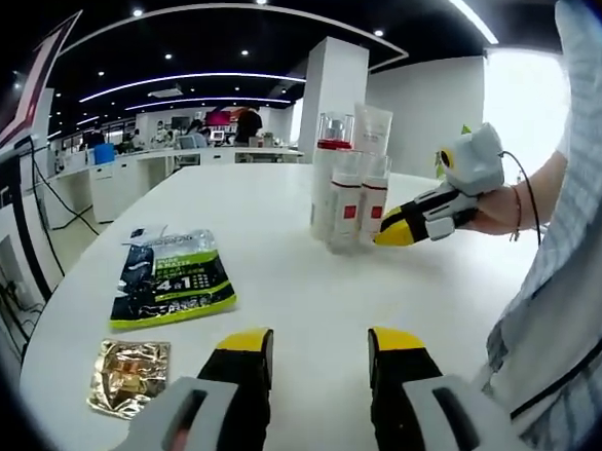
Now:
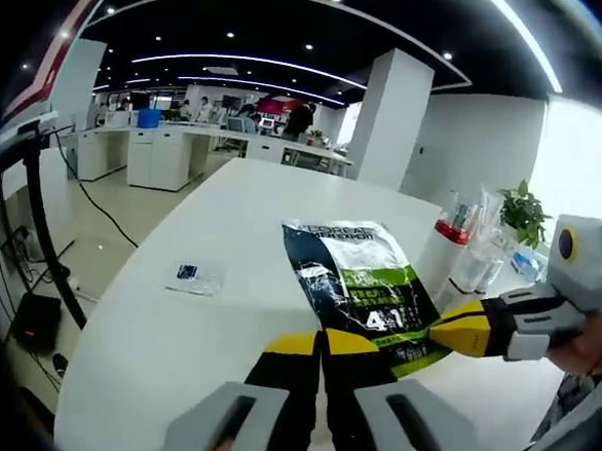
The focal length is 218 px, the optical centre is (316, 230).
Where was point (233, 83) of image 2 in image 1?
[180, 104]
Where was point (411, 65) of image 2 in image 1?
[345, 49]
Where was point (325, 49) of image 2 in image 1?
[260, 52]
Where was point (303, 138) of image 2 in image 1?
[253, 141]
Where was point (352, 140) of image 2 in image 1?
[300, 132]
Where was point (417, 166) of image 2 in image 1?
hidden
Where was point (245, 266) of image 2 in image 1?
[182, 222]
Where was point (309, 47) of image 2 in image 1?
[245, 53]
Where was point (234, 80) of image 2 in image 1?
[180, 100]
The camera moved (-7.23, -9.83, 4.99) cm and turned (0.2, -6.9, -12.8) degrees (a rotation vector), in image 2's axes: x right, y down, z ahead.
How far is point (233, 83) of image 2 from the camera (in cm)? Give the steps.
Same point in image 1: (180, 104)
Lens distortion: too large to triangulate
Depth by eye ~ 421.5 cm
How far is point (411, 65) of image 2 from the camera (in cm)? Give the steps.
Same point in image 1: (345, 49)
Lens distortion: too large to triangulate
Depth by eye ~ 206.3 cm
